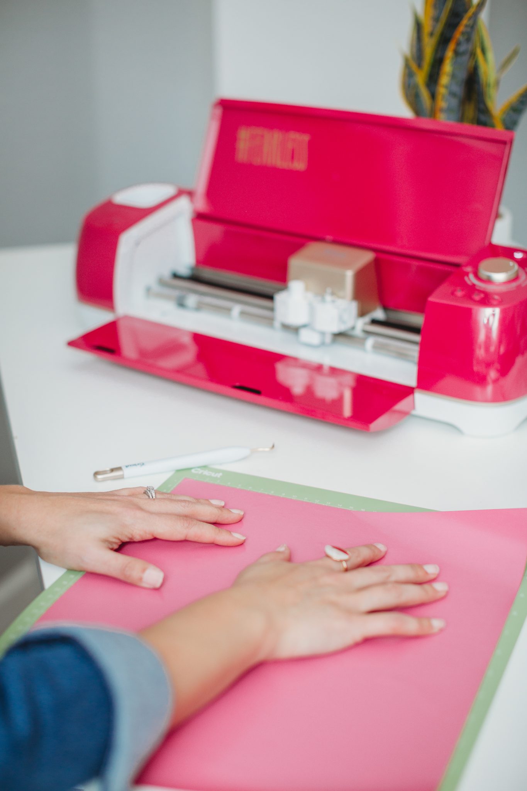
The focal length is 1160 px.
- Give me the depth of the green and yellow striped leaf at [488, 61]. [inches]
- Looks like 59.9 inches.
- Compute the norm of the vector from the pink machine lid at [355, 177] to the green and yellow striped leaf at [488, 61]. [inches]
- Looks like 12.2 inches.
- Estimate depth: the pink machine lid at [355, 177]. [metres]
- The depth is 1.358 metres.
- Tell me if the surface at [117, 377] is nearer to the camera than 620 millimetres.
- No
